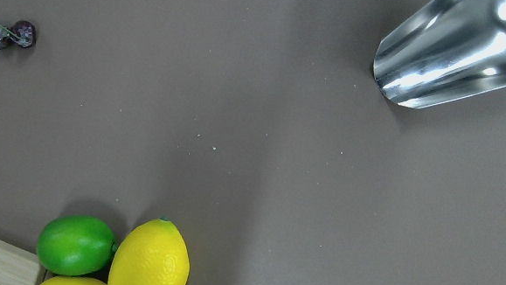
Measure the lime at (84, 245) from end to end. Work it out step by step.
Physical size ≈ 6.8 cm
Endpoints: (37, 245), (116, 245)
Size in pixels = 116 - 37 = 79 px
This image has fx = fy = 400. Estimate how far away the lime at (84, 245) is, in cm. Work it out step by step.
Distance from the camera = focal length * physical size / size in pixels = 400 * 6.8 / 79 = 34.4 cm
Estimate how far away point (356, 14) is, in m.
0.378
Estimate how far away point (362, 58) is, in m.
0.375
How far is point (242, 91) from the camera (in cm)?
38.7
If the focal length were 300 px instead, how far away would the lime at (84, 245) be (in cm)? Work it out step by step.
Distance from the camera = focal length * physical size / size in pixels = 300 * 6.8 / 79 = 25.8 cm
